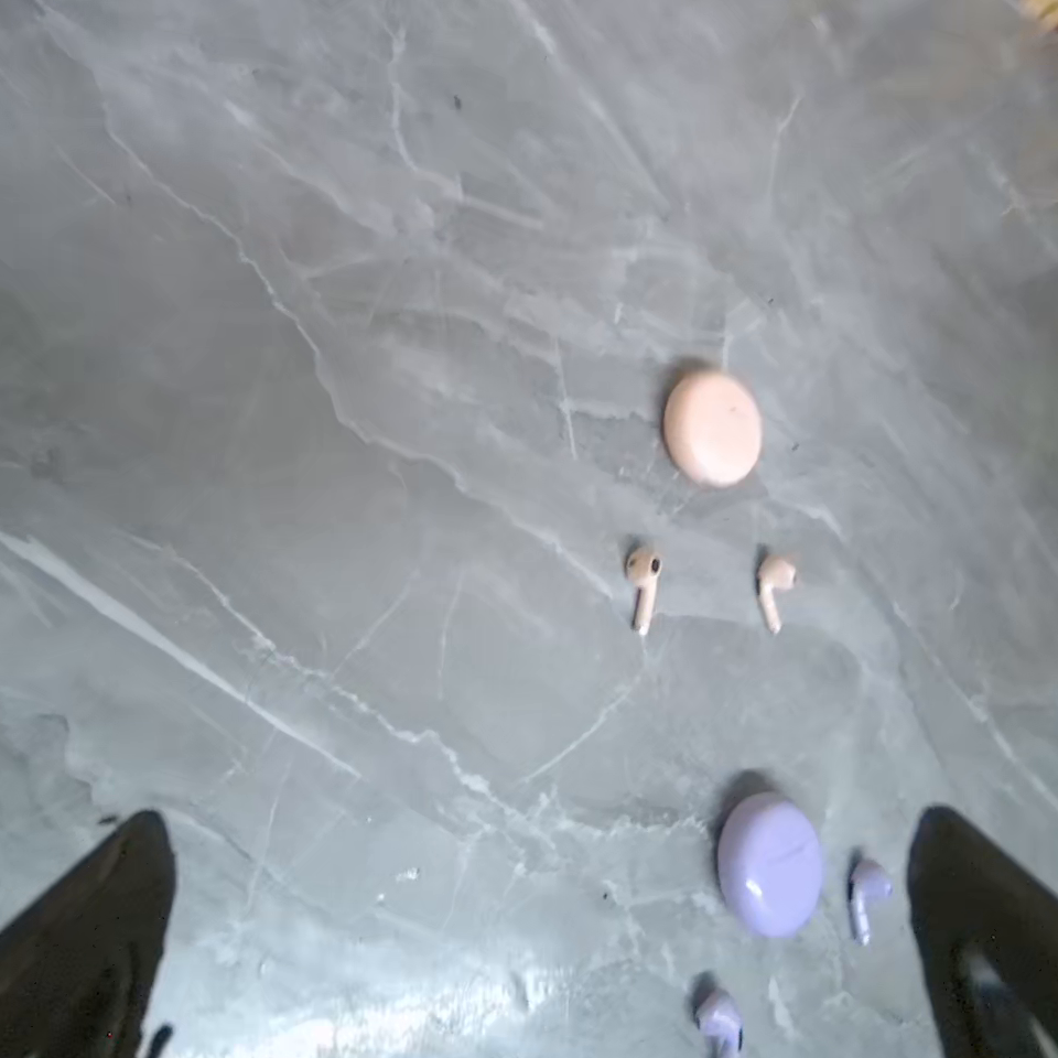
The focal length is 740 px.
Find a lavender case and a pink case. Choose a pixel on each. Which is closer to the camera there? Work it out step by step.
Lavender case: pixel (769, 864), depth ≈ 29.7 cm
Pink case: pixel (711, 425), depth ≈ 33.4 cm
Compare the depths: 29.7 < 33.4
Closer to the camera: lavender case
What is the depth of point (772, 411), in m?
0.379
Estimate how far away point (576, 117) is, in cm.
35.2
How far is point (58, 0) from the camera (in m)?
0.247
